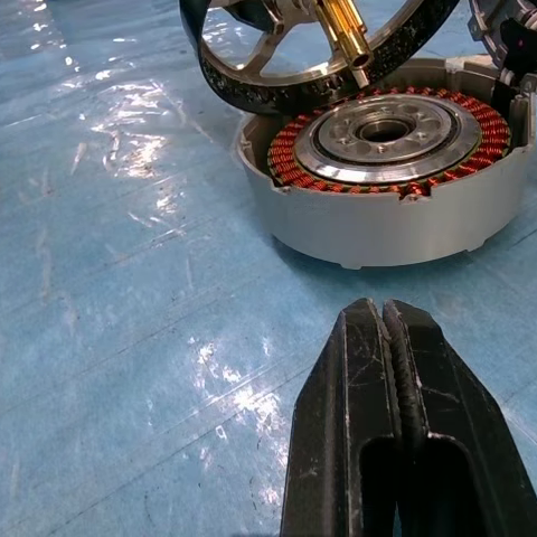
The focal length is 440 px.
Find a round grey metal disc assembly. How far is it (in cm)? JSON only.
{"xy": [425, 145], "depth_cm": 13.4}
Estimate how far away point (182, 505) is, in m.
0.102
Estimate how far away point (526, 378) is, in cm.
10.9
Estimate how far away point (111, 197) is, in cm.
20.0
